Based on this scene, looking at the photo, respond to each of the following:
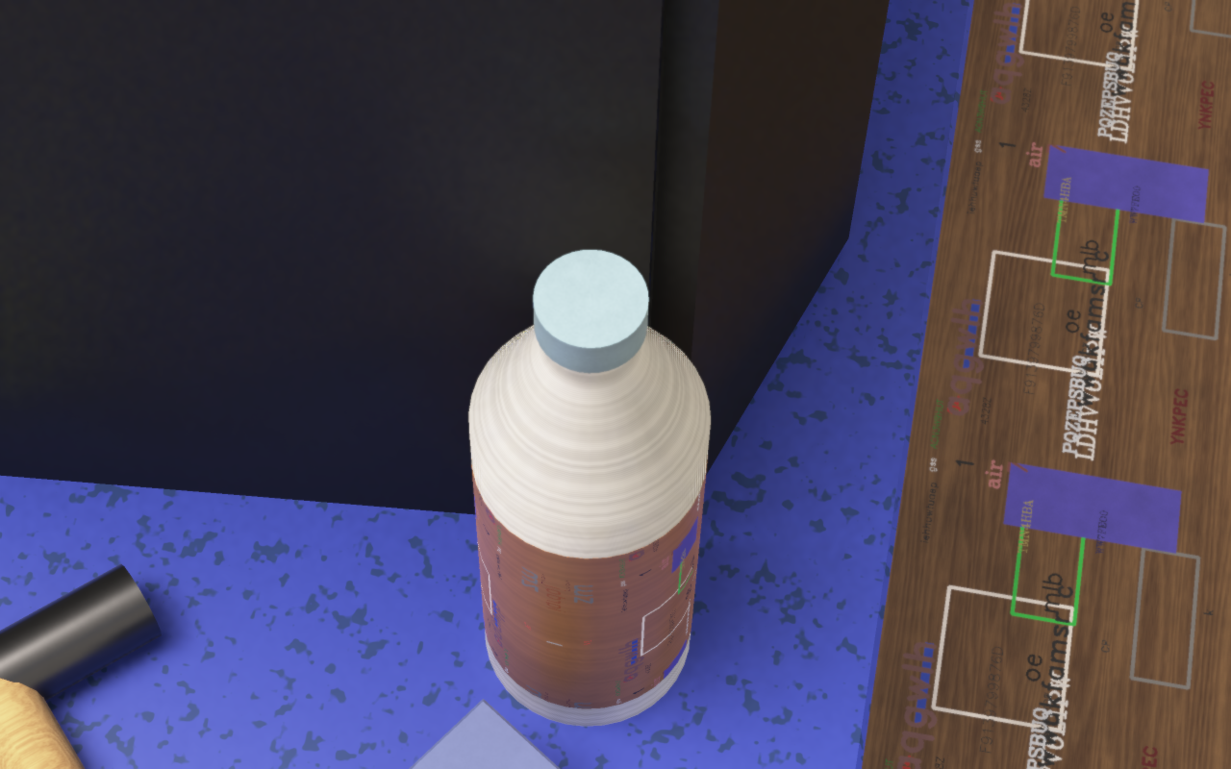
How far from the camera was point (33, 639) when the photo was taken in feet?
2.646

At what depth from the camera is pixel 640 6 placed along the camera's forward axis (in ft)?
2.011

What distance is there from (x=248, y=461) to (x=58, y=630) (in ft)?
0.274

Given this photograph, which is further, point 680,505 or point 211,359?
point 211,359

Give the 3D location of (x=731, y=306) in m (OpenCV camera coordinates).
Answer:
(0.036, -0.024, 0.781)

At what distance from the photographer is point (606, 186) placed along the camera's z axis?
68.1 cm

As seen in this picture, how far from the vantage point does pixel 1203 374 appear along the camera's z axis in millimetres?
1766

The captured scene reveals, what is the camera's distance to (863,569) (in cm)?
85.2

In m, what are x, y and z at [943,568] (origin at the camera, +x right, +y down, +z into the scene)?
(0.219, 0.123, 1.689)

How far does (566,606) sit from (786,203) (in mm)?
146

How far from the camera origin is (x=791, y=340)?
2.939 feet

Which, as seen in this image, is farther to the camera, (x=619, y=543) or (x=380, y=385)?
(x=380, y=385)

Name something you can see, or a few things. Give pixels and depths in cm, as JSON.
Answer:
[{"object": "bottle", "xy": [589, 497], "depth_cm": 69.0}]

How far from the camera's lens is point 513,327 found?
0.750 m

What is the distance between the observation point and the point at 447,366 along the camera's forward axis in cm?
77.4

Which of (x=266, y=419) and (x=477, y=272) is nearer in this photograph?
(x=477, y=272)

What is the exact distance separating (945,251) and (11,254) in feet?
3.786
